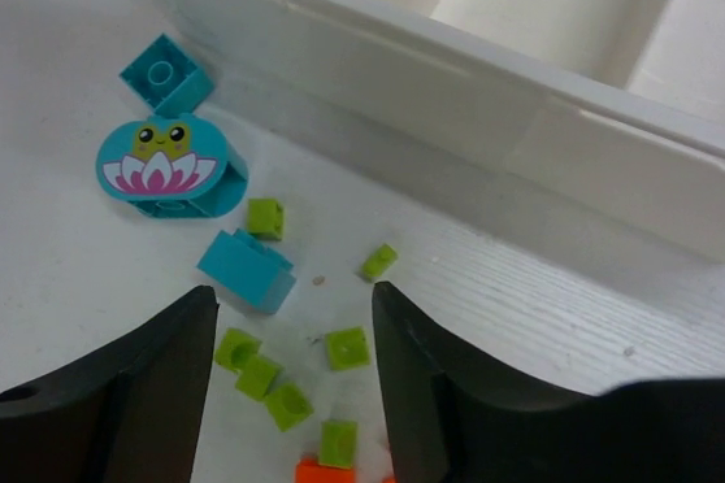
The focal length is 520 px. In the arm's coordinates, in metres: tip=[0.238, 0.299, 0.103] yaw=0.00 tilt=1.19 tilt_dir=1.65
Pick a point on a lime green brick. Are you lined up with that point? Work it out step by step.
Lime green brick: pixel (339, 435)
Where the gripper would land if lowered vertically: (334, 327)
Offset right in the picture ~ 0.003 m
Offset up in the picture ~ -0.043 m
Picture right, in the arm's axes = (cos(yaw), sin(yaw)) = (cos(0.00), sin(0.00)) = (1.000, 0.000)
Picture up, in the arm's axes = (-sin(yaw), cos(yaw)) = (0.000, 1.000)
Move = offset right * picture right + offset up * picture up = 0.003 * (1.000, 0.000) + (-0.043) * (0.000, 1.000) = (0.003, -0.043) m
Goal = tip + move = (0.238, 0.299) + (0.003, -0.043) = (0.241, 0.256) m
Length of the move = sqrt(0.003**2 + (-0.043)**2) = 0.043 m
Lined up (within 0.02 m)? 0.043 >= 0.02, so no
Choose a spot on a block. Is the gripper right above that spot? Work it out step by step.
Block: pixel (238, 347)
Where the gripper would land if lowered vertically: (334, 327)
Offset right in the picture ~ -0.039 m
Offset up in the picture ~ -0.008 m
Picture right, in the arm's axes = (cos(yaw), sin(yaw)) = (cos(0.00), sin(0.00)) = (1.000, 0.000)
Picture up, in the arm's axes = (-sin(yaw), cos(yaw)) = (0.000, 1.000)
Move = offset right * picture right + offset up * picture up = -0.039 * (1.000, 0.000) + (-0.008) * (0.000, 1.000) = (-0.039, -0.008) m
Goal = tip + move = (0.238, 0.299) + (-0.039, -0.008) = (0.199, 0.291) m
Length of the move = sqrt((-0.039)**2 + (-0.008)**2) = 0.040 m
Lined up (within 0.02 m)? 0.040 >= 0.02, so no
